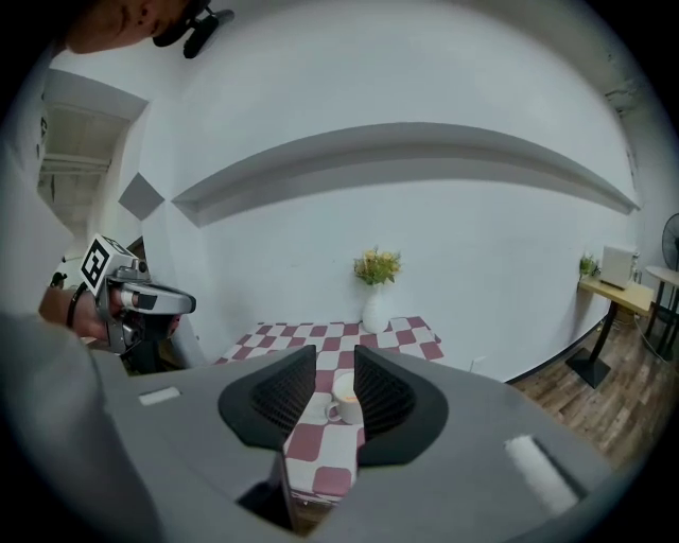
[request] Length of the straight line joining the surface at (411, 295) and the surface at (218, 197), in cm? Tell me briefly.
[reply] Somewhere around 105.1 centimetres.
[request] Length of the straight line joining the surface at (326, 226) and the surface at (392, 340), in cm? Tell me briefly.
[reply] Somewhere around 50.9 centimetres.
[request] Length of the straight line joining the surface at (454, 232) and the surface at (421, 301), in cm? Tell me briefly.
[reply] Somewhere around 32.5 centimetres.
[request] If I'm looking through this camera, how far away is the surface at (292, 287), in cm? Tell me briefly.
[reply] The camera is 71.5 centimetres from the surface at (292, 287).
